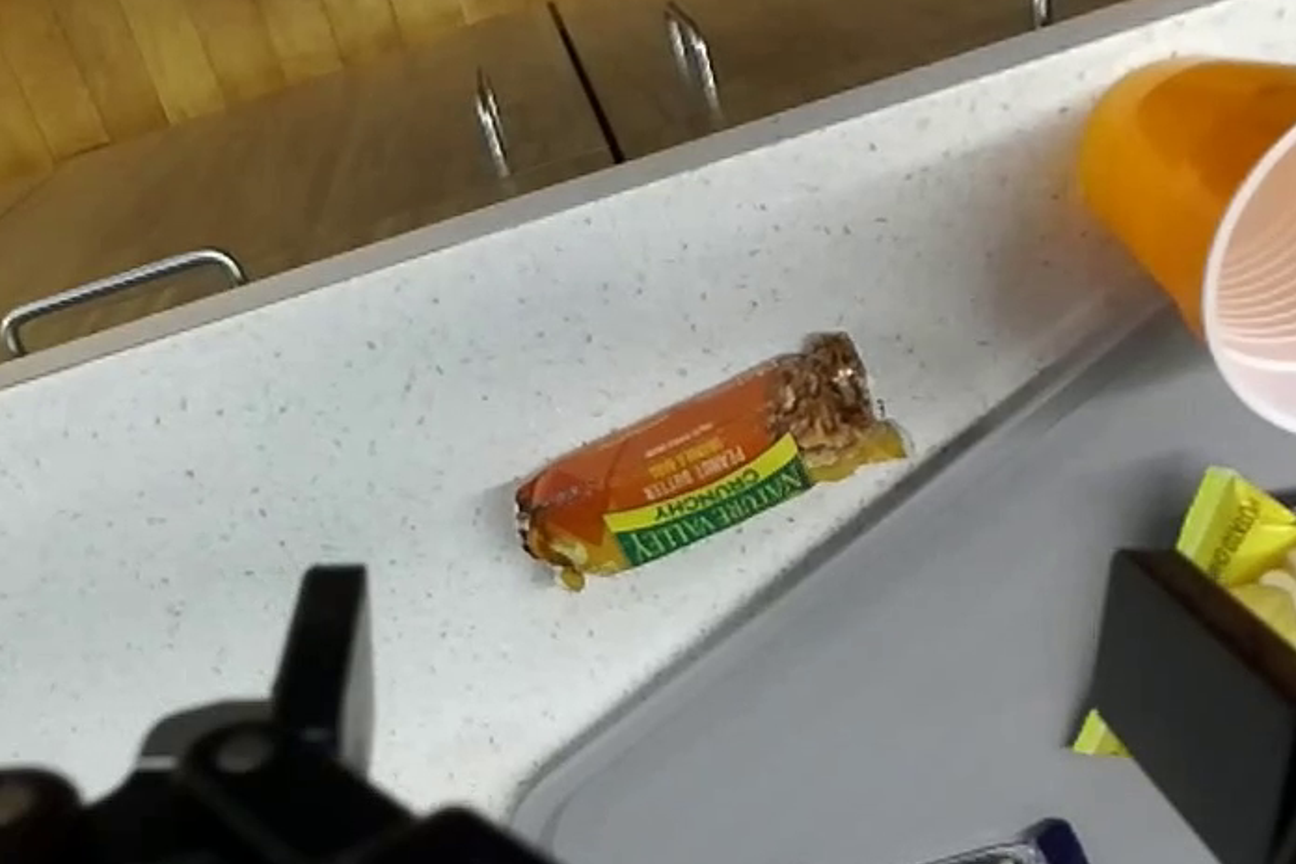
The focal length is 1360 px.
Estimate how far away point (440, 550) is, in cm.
48.3
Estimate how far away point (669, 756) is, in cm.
51.7
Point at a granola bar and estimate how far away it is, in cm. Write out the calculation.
Location: (704, 466)
Edge pixels: (520, 536), (870, 391)
Span in pixels = sqrt((870 - 520)^2 + (536 - 391)^2) = 379 px
Physical span: about 12.3 cm
Depth = focal length * physical span / span in pixels = 1360 * 12.3 / 379 = 44.1 cm
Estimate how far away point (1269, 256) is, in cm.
40.4
